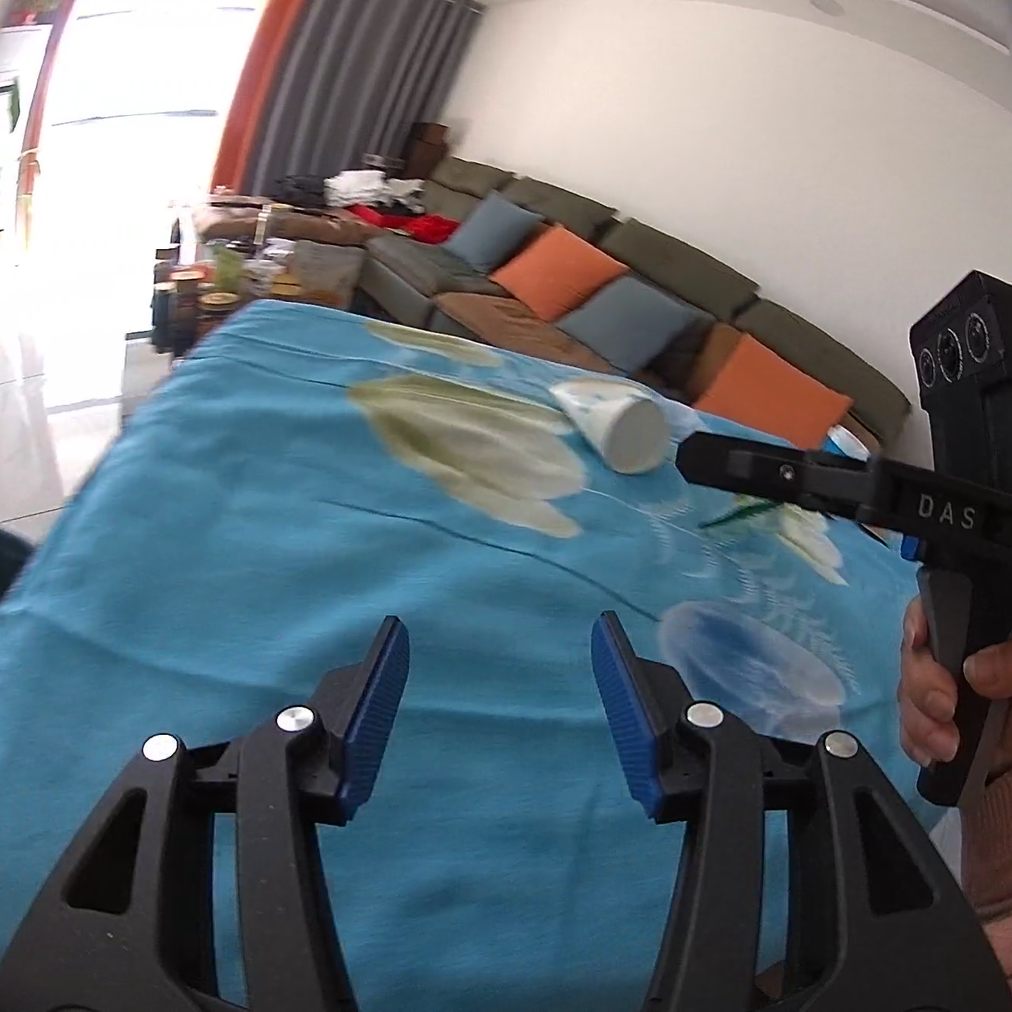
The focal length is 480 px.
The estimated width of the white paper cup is 2.0 inches.
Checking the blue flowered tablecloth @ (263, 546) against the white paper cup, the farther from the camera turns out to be the white paper cup.
